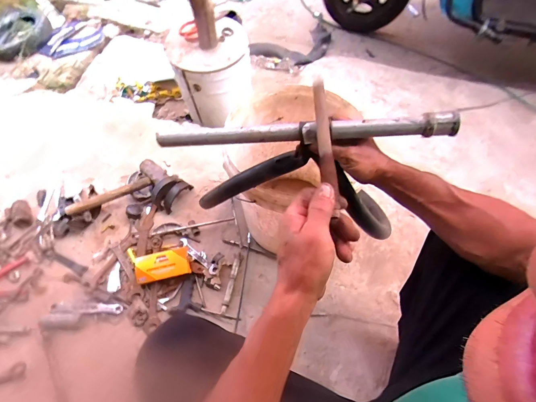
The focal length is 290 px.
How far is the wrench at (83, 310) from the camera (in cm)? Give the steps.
Opposite edges: (51, 308), (124, 309)
True span across the line of sight ≈ 19.3 cm
Span in the image = √((124 - 51)² + (309 - 308)²) = 73 px
Depth = focal length · true span / span in the image = 290 · 19.3 / 73 = 76.7 cm
